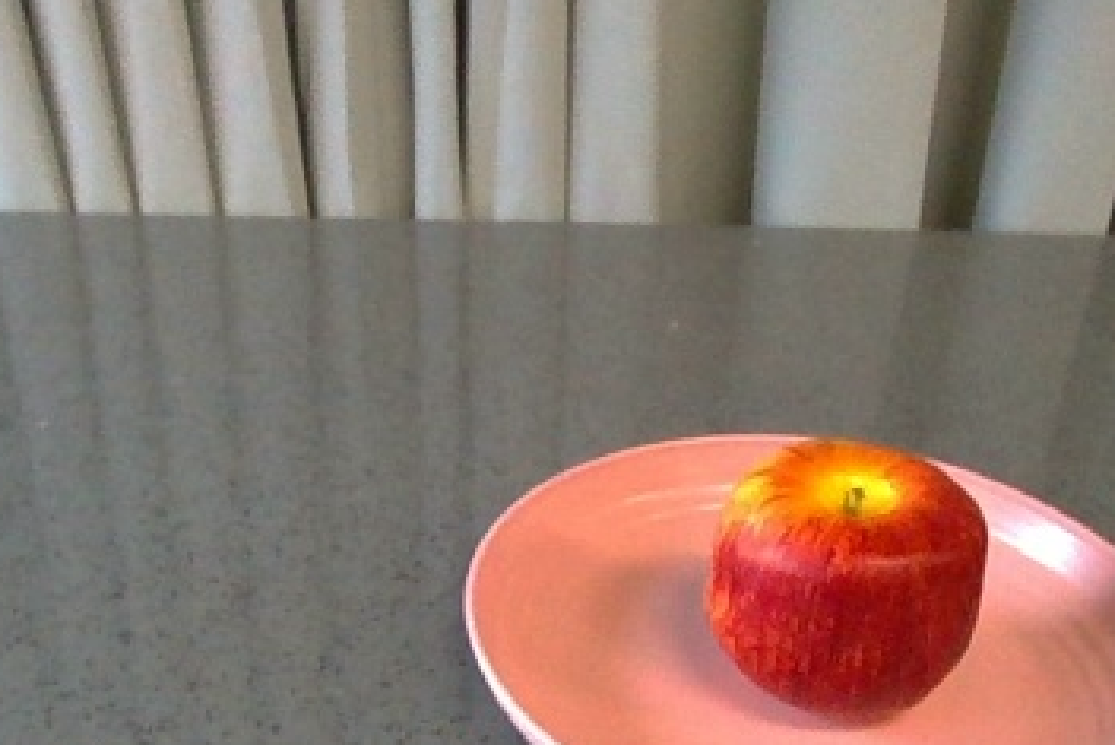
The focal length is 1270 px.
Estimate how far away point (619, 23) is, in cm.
68.3
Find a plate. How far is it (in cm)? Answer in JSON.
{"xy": [1062, 727], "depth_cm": 33.5}
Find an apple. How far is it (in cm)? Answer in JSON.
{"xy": [850, 546], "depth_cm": 30.4}
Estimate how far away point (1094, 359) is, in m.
0.589
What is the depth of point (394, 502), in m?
0.457
